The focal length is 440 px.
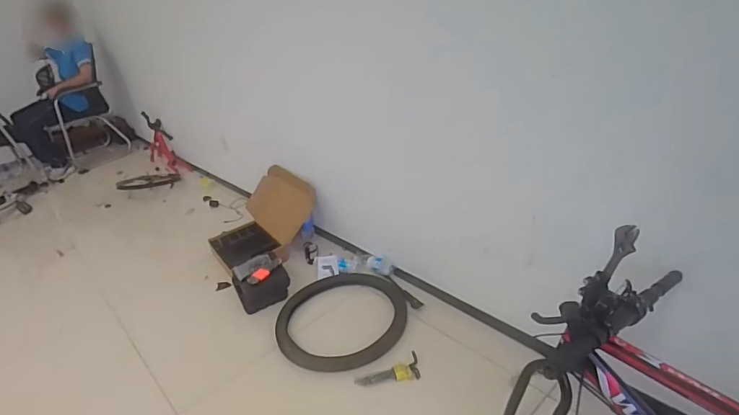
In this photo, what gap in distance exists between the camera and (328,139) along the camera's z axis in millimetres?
2035

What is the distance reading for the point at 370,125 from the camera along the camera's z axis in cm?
184.6

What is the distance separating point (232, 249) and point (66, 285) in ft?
3.07

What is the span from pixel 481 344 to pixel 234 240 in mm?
1264

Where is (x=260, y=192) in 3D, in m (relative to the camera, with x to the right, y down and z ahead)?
(-0.550, -0.078, 2.209)

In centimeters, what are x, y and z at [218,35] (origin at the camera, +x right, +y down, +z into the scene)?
(-83.9, -95.5, 243.5)

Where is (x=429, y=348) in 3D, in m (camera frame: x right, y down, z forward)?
(0.197, 0.462, 1.437)

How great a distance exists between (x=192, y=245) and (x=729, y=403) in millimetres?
2149

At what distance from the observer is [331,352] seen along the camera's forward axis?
1.48 meters

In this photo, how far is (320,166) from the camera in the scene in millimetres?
2090

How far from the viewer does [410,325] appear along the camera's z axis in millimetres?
1548

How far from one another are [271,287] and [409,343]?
1.937ft

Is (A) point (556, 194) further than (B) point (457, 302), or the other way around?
(B) point (457, 302)

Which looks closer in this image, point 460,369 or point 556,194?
point 556,194

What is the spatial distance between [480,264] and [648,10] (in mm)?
812

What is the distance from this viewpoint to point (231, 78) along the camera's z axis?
2431 mm

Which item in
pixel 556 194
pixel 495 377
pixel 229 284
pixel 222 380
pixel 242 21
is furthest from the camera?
pixel 242 21

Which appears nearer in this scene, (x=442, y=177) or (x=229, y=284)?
(x=442, y=177)

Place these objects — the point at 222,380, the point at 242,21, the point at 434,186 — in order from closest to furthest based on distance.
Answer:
1. the point at 222,380
2. the point at 434,186
3. the point at 242,21

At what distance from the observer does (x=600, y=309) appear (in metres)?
0.72

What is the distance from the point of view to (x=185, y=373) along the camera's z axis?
1482mm

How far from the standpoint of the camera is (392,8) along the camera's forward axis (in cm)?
159.5

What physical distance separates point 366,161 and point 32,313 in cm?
173.1
